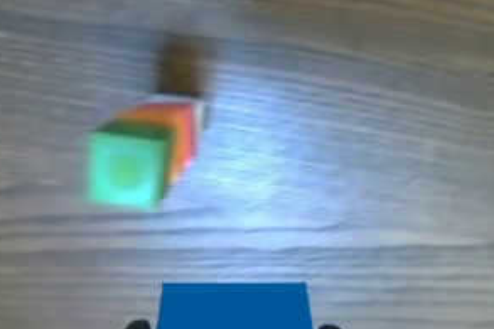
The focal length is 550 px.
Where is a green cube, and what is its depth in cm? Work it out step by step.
Position in the image: (130, 144)
Endpoints: (124, 204), (133, 122)
Size in pixels = √((133 - 124)² + (204 - 122)²) = 82 px
Physical size ≈ 3.0 cm
Depth = focal length · physical size / size in pixels = 550 · 3.0 / 82 = 20.1 cm
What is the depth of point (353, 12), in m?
0.271
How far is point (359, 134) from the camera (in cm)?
28.8
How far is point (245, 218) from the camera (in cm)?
30.6
